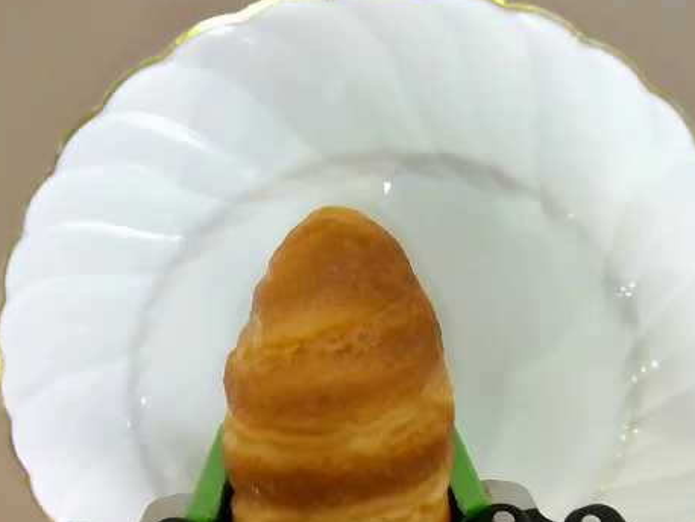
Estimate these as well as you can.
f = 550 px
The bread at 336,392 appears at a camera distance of 10.3 cm.
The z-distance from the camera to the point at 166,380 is 14.0 cm.
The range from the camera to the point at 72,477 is 14.2 cm.
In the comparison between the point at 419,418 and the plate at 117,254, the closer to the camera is the point at 419,418.
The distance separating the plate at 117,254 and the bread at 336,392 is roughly 6.6 cm.
